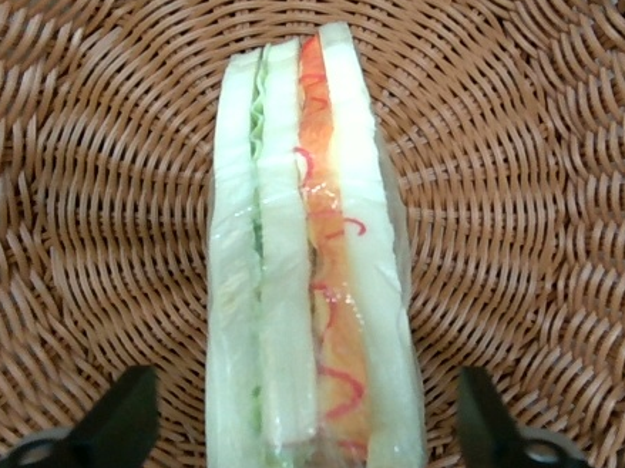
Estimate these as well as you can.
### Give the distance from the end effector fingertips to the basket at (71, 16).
Distance is 0.162 meters.

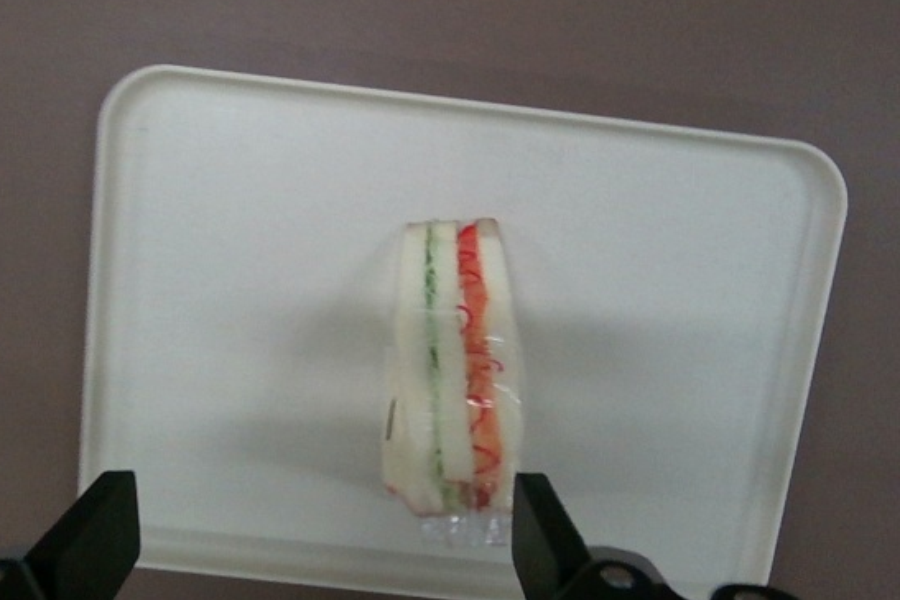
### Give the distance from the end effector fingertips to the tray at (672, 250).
Distance is 0.247 meters.

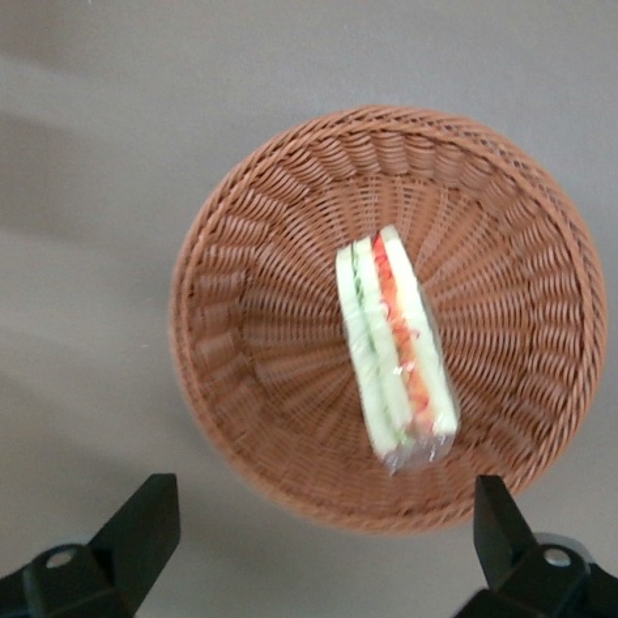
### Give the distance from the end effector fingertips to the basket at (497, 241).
Distance is 0.252 meters.

